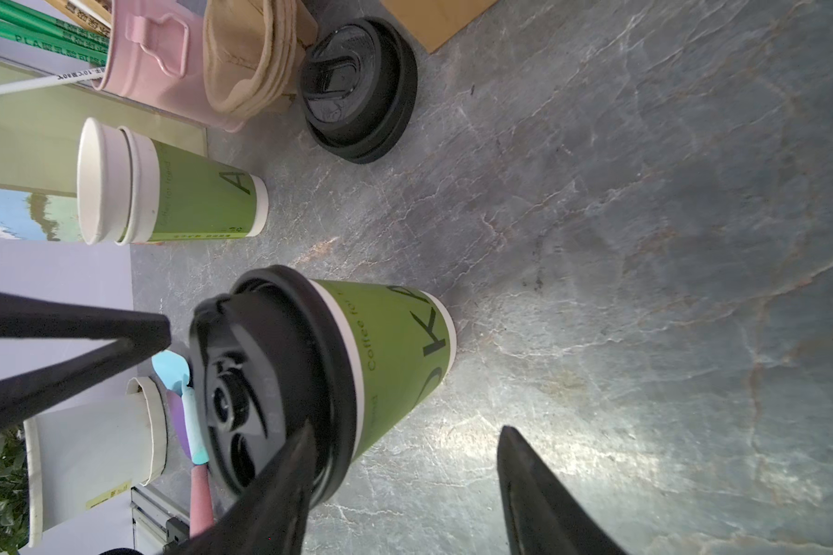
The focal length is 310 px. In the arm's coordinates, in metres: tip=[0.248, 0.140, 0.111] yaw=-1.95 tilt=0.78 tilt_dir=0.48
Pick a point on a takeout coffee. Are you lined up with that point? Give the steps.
Takeout coffee: pixel (389, 355)
Spot straight below the gripper: (510, 363)
Gap right in the picture: about -0.023 m
Gap up in the picture: about 0.018 m
Picture right, in the arm's axes = (cos(yaw), sin(yaw)) = (cos(-1.95), sin(-1.95)) = (-0.370, -0.929)
Picture up, in the arm's axes = (-sin(yaw), cos(yaw)) = (0.929, -0.370)
Move = gap right * picture right + gap up * picture up = -0.023 * (-0.370, -0.929) + 0.018 * (0.929, -0.370) = (0.025, 0.015) m
New position = tip + move = (0.248, 0.140) + (0.025, 0.015) = (0.273, 0.155) m
Length of the move = sqrt(0.025^2 + 0.015^2) = 0.029 m
Lined up (within 0.02 m)? 0.029 >= 0.02, so no
